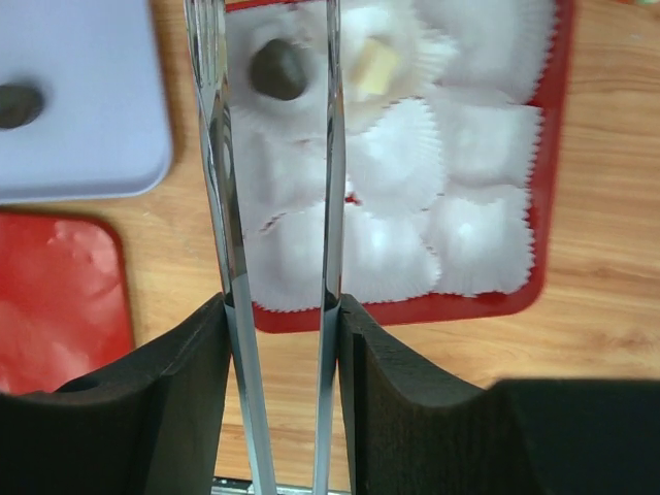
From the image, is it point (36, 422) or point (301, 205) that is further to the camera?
point (301, 205)

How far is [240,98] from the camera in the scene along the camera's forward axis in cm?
25.8

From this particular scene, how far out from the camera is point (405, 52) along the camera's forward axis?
24.9 cm

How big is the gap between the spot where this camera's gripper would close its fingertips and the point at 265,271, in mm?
166

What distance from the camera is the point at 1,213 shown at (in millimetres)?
298

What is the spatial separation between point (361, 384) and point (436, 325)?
0.275 m

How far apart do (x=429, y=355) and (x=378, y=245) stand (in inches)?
4.25

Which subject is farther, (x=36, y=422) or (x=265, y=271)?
(x=265, y=271)

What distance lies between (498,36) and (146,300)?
0.297 meters

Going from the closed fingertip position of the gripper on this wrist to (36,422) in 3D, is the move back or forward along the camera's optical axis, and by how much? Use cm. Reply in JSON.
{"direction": "back", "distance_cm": 10.8}

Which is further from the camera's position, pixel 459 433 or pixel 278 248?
pixel 278 248

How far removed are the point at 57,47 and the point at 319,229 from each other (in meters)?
0.197

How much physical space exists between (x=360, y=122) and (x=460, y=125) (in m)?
0.065

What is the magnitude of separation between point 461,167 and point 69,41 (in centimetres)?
25.3

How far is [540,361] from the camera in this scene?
36.1cm

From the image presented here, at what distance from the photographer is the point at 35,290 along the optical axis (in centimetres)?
32.5

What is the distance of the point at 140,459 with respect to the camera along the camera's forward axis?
0.060m

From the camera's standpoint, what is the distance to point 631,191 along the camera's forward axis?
0.303 m

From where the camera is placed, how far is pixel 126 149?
281 millimetres

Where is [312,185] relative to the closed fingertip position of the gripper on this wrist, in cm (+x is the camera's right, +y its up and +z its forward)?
(0.4, 6.0, 14.4)

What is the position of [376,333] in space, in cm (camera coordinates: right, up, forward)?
(1.1, -2.0, 10.5)

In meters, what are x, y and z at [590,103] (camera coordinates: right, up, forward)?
(0.159, 0.088, 0.279)

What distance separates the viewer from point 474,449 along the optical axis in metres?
0.039

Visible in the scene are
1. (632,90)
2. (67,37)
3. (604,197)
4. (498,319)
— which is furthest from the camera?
(498,319)

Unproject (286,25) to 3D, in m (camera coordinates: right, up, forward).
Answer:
(-0.025, 0.123, 0.244)

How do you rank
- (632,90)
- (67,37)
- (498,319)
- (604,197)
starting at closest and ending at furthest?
(67,37) → (632,90) → (604,197) → (498,319)

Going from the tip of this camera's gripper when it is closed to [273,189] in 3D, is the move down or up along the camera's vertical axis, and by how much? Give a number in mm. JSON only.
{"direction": "up", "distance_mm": 57}
